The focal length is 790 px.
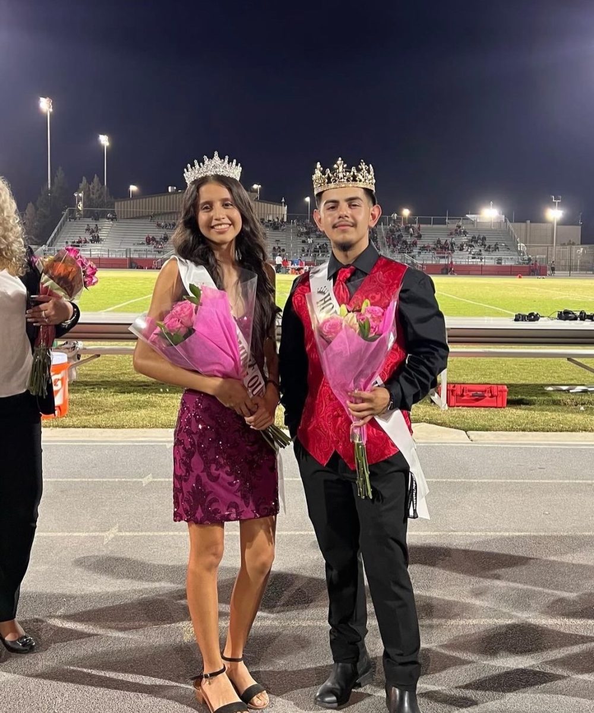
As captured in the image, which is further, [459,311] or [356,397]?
[459,311]

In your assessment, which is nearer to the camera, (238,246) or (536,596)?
(238,246)

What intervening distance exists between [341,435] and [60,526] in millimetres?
2777

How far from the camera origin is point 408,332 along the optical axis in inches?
104

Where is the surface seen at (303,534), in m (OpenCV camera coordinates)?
(0.04, 1.05, 4.68)

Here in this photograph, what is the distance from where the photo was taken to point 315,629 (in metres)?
3.45

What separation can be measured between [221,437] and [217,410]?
93 mm

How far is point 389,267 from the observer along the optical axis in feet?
8.73

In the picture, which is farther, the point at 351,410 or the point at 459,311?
the point at 459,311

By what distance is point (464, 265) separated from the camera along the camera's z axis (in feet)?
181

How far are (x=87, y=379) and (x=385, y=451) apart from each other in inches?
350

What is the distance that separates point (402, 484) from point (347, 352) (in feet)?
1.78

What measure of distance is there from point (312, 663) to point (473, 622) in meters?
0.81

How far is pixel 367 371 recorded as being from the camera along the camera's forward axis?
2521 mm

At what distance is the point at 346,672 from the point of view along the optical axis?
2852mm

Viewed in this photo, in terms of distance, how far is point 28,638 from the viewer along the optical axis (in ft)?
10.7

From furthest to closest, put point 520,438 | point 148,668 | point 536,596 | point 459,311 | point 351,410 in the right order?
1. point 459,311
2. point 520,438
3. point 536,596
4. point 148,668
5. point 351,410

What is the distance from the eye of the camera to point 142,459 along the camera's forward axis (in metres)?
6.40

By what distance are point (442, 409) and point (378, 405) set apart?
20.5 feet

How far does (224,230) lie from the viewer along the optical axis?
2.75 metres

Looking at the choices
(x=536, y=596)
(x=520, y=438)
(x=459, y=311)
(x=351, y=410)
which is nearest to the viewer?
(x=351, y=410)

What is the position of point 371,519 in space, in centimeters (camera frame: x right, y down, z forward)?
(25, 55, 264)

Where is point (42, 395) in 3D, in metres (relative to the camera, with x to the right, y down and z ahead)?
(-1.02, 0.16, 3.16)
